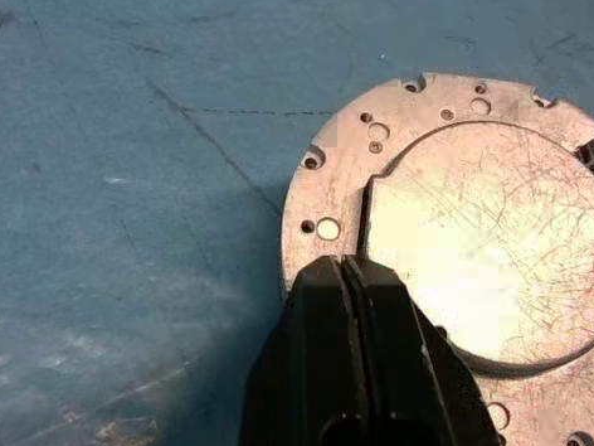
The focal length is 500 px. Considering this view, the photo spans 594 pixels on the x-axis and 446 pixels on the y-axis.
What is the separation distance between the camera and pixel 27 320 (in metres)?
0.108

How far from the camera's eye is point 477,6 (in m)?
0.273

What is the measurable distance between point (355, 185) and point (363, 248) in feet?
0.056

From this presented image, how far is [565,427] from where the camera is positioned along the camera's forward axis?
0.330 ft

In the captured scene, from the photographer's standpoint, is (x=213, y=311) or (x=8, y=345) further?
(x=213, y=311)

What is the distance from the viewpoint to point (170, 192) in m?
0.138

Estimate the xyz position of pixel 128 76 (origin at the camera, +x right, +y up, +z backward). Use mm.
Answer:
(-52, 45, -152)

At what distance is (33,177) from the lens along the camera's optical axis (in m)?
0.125

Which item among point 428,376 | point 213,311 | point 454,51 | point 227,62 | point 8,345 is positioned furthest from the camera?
point 454,51

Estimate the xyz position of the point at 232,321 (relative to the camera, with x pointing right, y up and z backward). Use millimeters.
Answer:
(-17, -25, -127)

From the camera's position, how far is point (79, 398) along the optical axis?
105mm

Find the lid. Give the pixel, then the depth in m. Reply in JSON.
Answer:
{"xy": [498, 241], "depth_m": 0.110}

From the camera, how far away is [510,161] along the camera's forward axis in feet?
0.386

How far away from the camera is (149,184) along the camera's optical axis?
0.137m

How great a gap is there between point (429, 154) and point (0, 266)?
0.102 metres

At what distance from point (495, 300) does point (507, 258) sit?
10 millimetres

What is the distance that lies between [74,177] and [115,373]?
5.2 centimetres

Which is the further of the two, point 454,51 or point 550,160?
point 454,51
